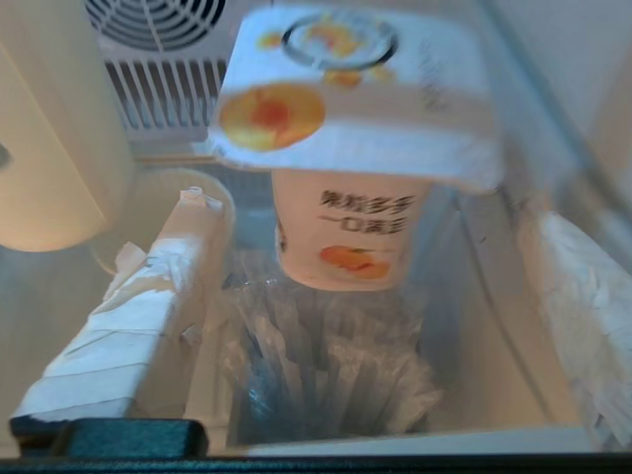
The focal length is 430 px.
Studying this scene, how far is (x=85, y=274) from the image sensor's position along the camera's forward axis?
1.022 ft

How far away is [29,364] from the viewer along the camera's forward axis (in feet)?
0.91

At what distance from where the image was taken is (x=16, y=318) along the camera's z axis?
29.4cm

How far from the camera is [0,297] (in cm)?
30.1
